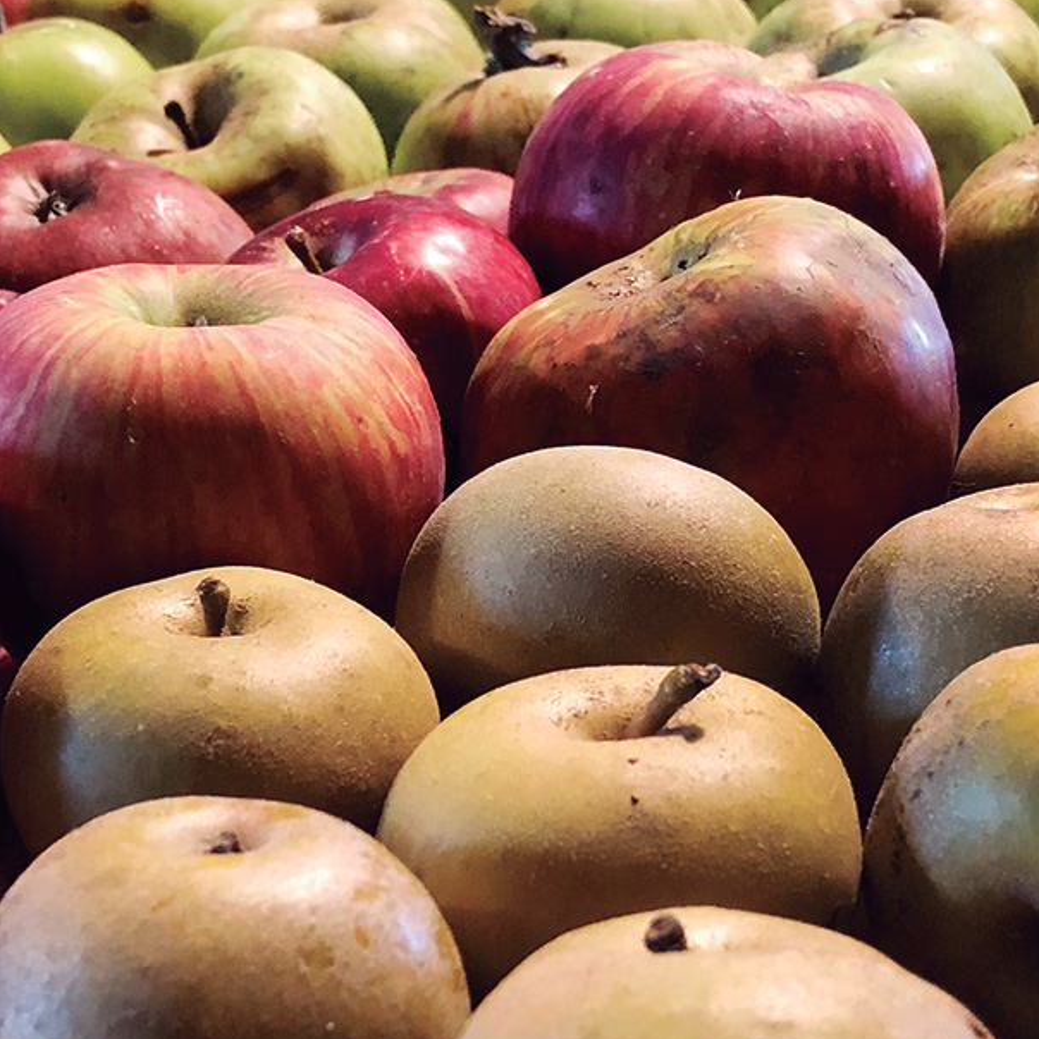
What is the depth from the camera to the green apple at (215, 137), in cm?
55.0
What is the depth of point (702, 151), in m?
0.465
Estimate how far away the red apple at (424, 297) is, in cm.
45.8
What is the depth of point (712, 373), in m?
0.402
